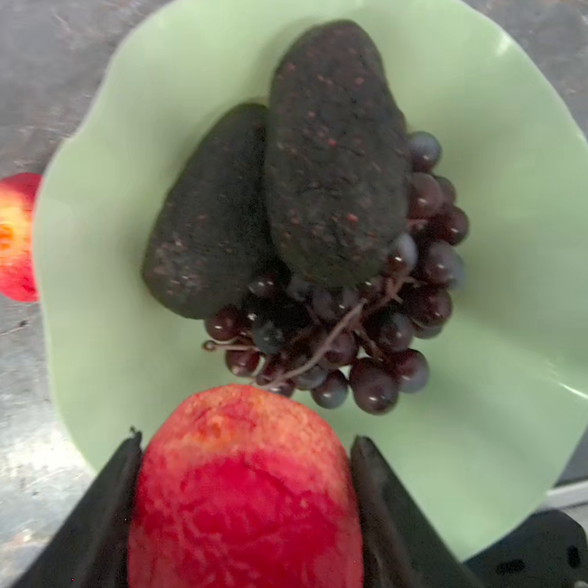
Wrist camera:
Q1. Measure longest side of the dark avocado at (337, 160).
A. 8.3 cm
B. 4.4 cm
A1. A.

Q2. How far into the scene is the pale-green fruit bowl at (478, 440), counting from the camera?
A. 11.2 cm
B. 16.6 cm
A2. B.

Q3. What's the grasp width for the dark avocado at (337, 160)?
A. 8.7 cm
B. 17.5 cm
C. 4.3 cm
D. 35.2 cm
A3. C.

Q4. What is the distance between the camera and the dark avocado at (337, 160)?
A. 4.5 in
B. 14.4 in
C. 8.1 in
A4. A.

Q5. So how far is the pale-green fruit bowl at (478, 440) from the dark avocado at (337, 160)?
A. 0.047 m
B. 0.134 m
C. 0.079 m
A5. B.

